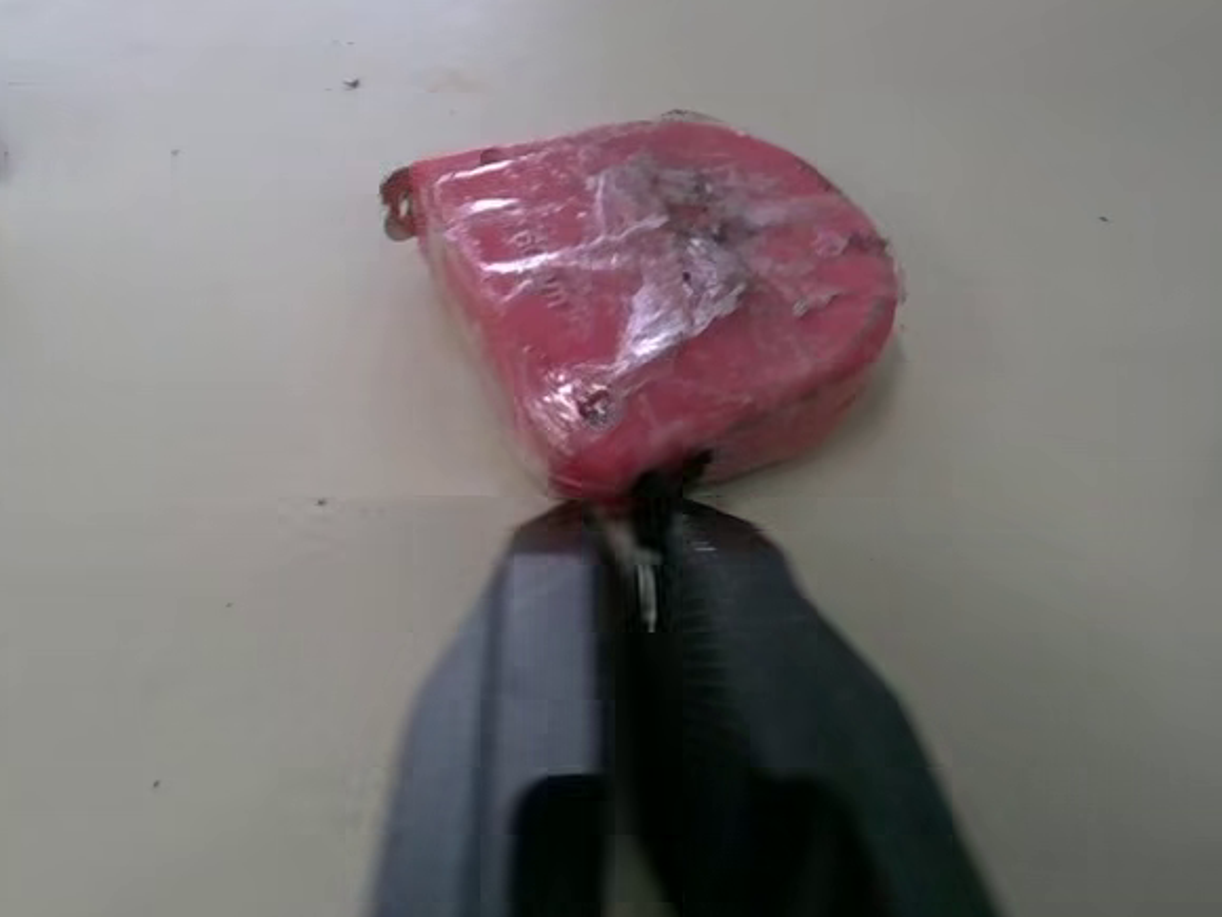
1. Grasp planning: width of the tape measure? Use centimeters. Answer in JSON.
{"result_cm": 5.2}
